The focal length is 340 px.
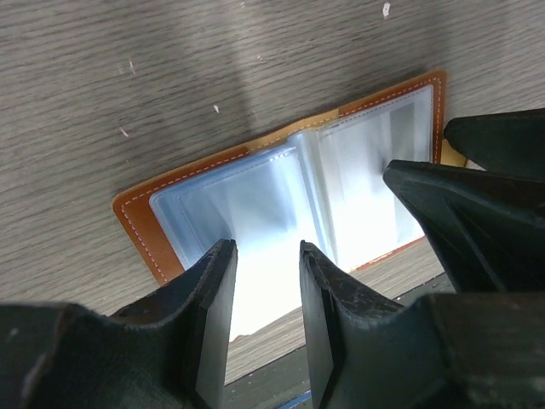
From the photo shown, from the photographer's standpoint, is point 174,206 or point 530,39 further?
point 530,39

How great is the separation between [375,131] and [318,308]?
9.8 cm

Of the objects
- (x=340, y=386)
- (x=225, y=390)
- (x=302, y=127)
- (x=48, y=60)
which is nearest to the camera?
(x=340, y=386)

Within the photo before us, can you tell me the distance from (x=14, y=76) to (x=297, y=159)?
102 millimetres

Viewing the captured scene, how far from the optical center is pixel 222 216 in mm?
146

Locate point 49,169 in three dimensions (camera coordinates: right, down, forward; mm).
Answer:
(-78, -13, 115)

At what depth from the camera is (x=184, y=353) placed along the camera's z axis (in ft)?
0.203

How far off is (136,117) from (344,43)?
8.6 cm

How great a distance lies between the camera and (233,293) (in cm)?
14.3

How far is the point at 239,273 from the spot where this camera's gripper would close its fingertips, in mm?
26

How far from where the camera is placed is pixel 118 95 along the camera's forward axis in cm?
11.3

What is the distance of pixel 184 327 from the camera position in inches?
2.44

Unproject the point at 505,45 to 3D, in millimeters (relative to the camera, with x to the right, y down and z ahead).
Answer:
(118, -82, 169)

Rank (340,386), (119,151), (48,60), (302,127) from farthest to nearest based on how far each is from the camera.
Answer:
(302,127), (119,151), (48,60), (340,386)

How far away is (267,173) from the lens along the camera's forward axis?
145 mm

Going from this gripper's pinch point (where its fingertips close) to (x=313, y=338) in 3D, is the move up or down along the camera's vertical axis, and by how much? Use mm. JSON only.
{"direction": "down", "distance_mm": 21}

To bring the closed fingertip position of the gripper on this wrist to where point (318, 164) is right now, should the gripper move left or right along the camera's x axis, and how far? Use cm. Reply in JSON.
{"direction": "right", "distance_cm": 2.3}

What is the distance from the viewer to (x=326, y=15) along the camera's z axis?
12.7 cm

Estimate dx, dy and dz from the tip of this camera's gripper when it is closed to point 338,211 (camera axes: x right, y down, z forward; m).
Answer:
(0.036, -0.016, 0.019)

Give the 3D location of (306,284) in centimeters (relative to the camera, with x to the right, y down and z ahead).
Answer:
(1.1, 2.7, 11.4)

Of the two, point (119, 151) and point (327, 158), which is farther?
point (327, 158)

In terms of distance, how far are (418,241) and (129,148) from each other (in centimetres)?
18.3

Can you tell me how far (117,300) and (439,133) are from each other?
17.8cm

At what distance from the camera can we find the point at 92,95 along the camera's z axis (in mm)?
109

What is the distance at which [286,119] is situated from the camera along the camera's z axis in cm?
14.1

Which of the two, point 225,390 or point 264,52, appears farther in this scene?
point 225,390

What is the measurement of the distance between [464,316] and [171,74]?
0.374ft
